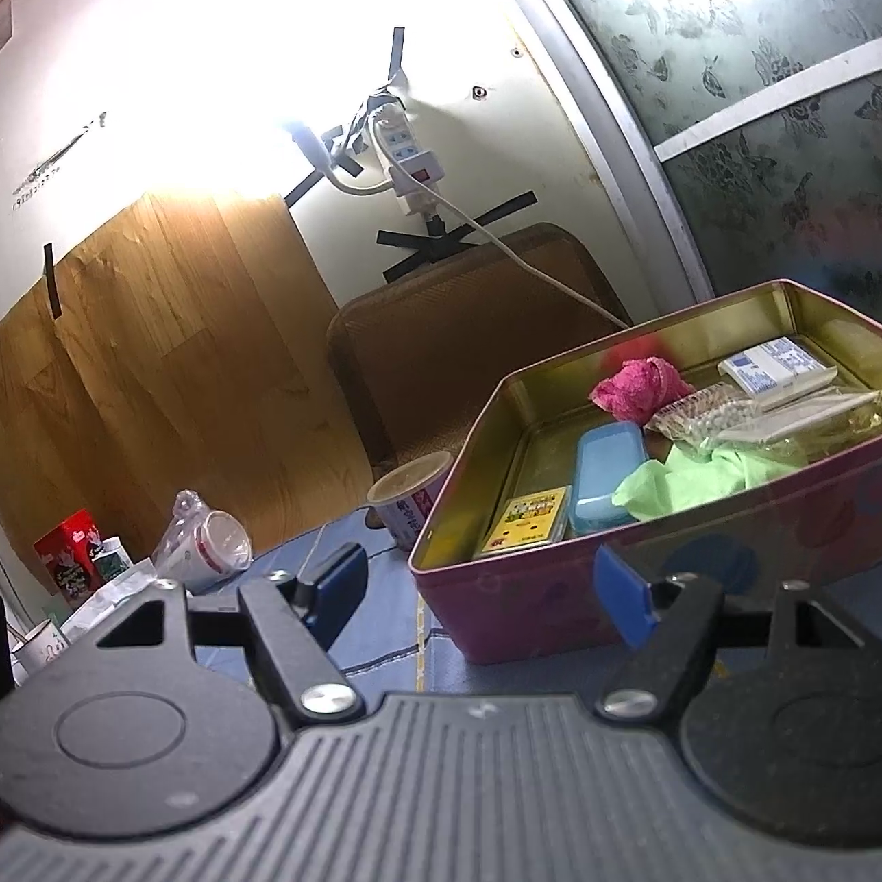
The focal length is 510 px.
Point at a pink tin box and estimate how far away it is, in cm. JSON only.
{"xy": [732, 540], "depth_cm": 19.3}
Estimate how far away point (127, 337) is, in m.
0.60
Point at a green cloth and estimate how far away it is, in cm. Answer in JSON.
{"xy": [684, 482], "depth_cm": 26.8}
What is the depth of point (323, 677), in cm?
6.2
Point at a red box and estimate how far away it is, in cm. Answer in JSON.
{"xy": [71, 550], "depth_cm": 53.9}
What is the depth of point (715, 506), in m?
0.19
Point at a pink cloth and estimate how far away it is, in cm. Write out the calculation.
Location: (637, 389)
Opposite edges: (612, 416), (672, 364)
Size in the image = √((672 - 612)² + (416 - 364)²) = 79 px
Actual size ≈ 6.6 cm
Distance from the camera = focal length · actual size / size in the image = 510 · 6.6 / 79 = 42.6 cm
